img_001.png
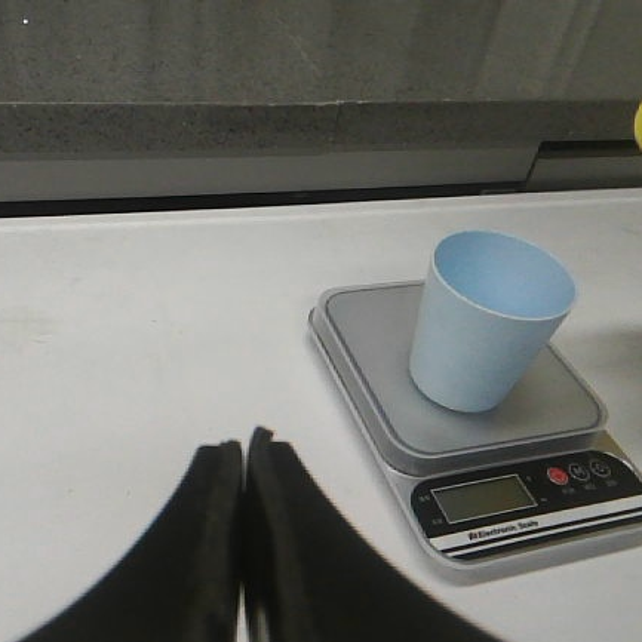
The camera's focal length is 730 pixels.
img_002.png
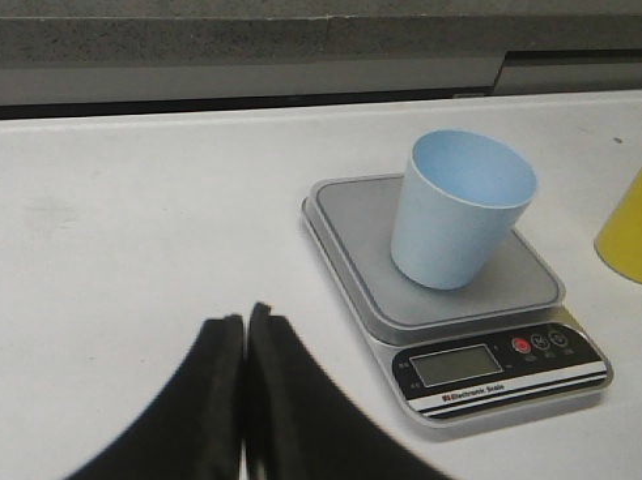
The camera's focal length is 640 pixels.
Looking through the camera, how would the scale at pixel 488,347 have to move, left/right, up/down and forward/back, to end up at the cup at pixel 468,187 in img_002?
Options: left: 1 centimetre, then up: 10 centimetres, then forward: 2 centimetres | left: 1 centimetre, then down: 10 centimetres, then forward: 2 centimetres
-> left: 1 centimetre, then up: 10 centimetres, then forward: 2 centimetres
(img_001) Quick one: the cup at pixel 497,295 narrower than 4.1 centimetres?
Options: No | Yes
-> No
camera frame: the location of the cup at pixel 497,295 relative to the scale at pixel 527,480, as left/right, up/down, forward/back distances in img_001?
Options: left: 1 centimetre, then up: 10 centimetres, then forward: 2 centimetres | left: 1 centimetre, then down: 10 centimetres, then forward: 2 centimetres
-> left: 1 centimetre, then up: 10 centimetres, then forward: 2 centimetres
